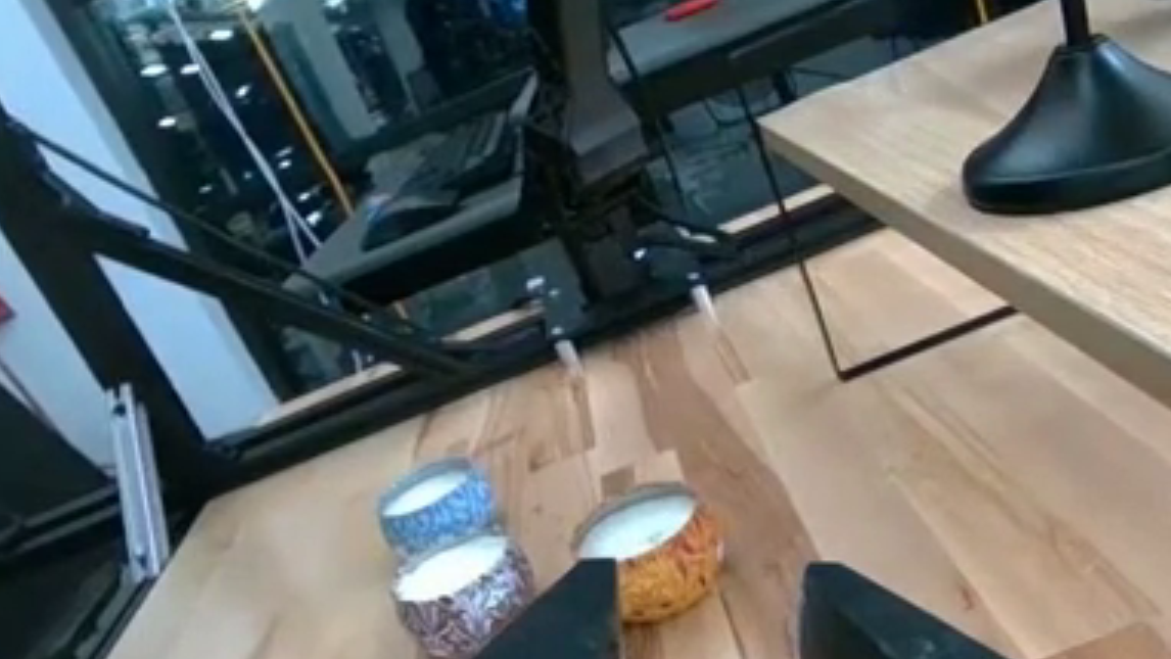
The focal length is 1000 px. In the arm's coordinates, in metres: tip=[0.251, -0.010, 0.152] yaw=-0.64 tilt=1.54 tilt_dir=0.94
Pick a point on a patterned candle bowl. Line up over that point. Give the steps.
Patterned candle bowl: pixel (651, 531)
Where the gripper would land: below the picture
Gap right in the picture ≈ -0.053 m
Gap up in the picture ≈ 0.271 m
Picture right, in the arm's axes = (cos(yaw), sin(yaw)) = (cos(-0.64), sin(-0.64)) = (0.802, -0.597)
Picture up, in the arm's axes = (-sin(yaw), cos(yaw)) = (0.597, 0.802)
Move = gap right × picture right + gap up × picture up = -0.053 × (0.802, -0.597) + 0.271 × (0.597, 0.802) = (0.119, 0.249) m
New position = tip + move = (0.251, -0.010) + (0.119, 0.249) = (0.370, 0.239) m
Length of the move = √(0.119² + 0.249²) = 0.276 m
Lined up before the move (within 0.02 m)? 0.276 ≥ 0.02, so no
